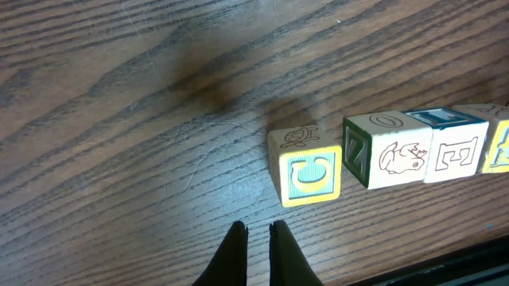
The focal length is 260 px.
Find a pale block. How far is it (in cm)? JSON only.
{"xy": [460, 129], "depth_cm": 12.3}
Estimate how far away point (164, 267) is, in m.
0.170
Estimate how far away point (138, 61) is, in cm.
12.0
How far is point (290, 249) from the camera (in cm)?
7.2
